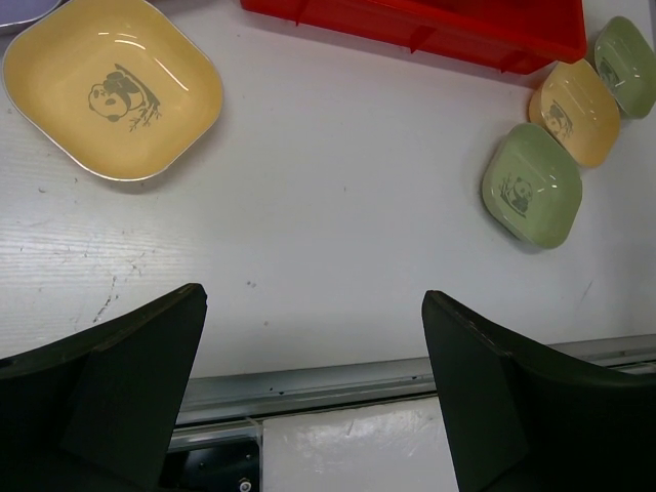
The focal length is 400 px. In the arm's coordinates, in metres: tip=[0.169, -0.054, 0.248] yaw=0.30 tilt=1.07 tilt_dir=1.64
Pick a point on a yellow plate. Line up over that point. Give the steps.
Yellow plate: at (106, 76)
Where the gripper would land: (218, 300)
Gap right in the image ≈ -0.106 m
Gap up in the image ≈ 0.191 m
Image right, in the arm's axes = (cos(yaw), sin(yaw)) = (cos(0.30), sin(0.30)) = (0.955, 0.296)
Image up, in the arm's axes = (-sin(yaw), cos(yaw)) = (-0.296, 0.955)
Move = gap right * image right + gap up * image up = -0.106 * (0.955, 0.296) + 0.191 * (-0.296, 0.955) = (-0.158, 0.151) m
New position = tip + move = (0.169, -0.054) + (-0.158, 0.151) = (0.011, 0.097) m
Distance to move = sqrt((-0.158)^2 + 0.151^2) = 0.219 m
Lined up to begin with (within 0.02 m)? 0.219 >= 0.02, so no
